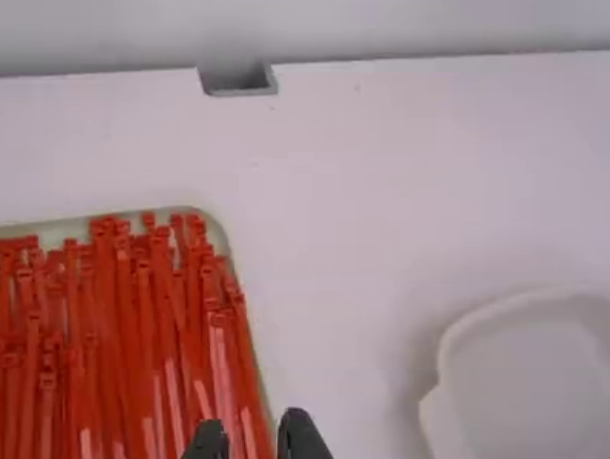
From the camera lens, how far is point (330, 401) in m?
0.41

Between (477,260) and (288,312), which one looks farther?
(477,260)

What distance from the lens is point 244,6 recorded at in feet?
1.56

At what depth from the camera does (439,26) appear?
0.58m

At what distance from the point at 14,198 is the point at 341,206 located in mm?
244

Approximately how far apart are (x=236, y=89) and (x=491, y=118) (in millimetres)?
241

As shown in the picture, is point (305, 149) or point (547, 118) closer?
point (305, 149)

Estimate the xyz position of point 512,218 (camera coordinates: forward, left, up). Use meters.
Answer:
(0.532, -0.178, 0.009)

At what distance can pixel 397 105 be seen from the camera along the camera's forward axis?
1.802ft

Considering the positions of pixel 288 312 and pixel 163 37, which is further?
pixel 163 37

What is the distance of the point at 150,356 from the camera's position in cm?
37.1

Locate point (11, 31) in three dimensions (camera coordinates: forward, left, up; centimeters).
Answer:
(42.3, 21.7, 14.6)

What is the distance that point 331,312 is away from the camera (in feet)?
1.44

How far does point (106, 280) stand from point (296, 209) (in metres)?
0.16

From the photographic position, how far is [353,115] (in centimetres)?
52.7

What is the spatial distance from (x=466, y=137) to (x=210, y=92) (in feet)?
0.77

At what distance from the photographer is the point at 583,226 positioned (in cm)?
55.4
